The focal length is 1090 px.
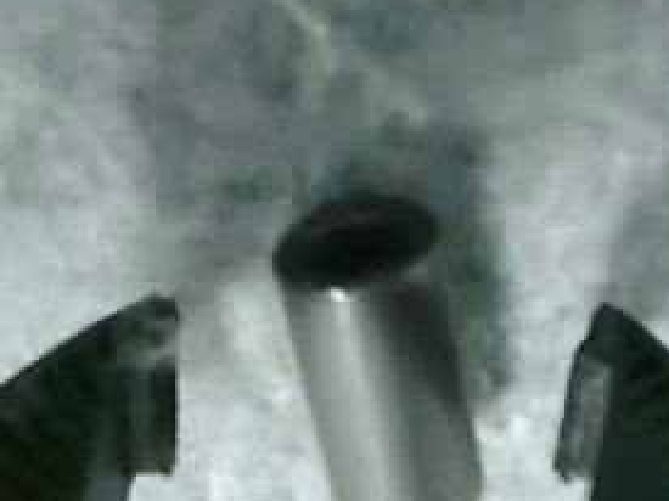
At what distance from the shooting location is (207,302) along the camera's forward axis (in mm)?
125

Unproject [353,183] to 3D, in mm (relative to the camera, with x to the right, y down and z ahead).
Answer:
(2, -7, 118)

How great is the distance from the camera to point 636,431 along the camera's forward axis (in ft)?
0.357

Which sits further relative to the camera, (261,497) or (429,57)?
(261,497)

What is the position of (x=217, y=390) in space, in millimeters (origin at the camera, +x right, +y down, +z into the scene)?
(-14, 16, 131)

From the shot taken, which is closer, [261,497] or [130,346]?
[130,346]

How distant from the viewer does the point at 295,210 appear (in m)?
0.119

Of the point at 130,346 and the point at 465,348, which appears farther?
the point at 465,348

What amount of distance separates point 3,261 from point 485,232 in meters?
0.053

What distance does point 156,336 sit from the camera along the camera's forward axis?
112 mm

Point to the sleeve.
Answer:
(380, 383)

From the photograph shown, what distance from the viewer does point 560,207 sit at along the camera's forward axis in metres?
0.121

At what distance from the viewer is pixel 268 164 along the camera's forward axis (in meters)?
0.116

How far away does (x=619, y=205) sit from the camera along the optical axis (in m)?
0.121

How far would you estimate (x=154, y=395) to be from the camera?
0.110 meters

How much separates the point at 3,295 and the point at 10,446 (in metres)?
0.029

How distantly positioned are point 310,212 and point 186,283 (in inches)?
0.65

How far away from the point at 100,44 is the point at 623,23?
0.053 meters
